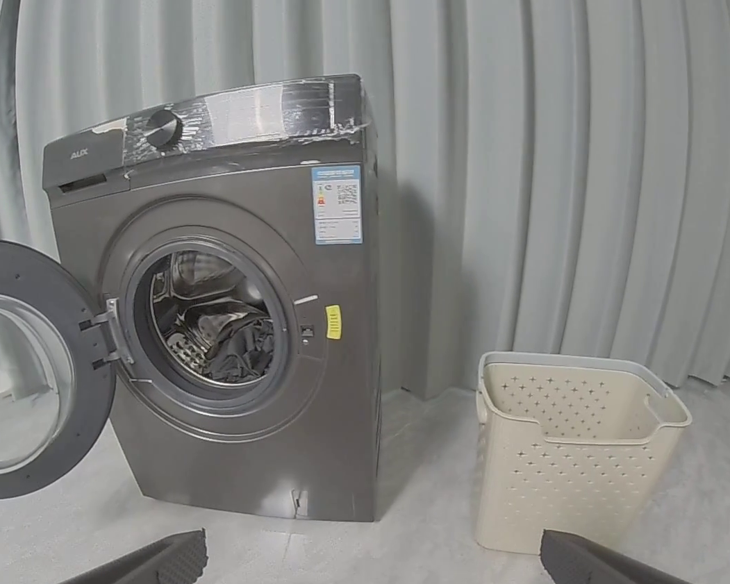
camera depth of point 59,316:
51 cm
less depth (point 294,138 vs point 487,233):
point 294,138
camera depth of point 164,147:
50 cm
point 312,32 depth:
97 cm
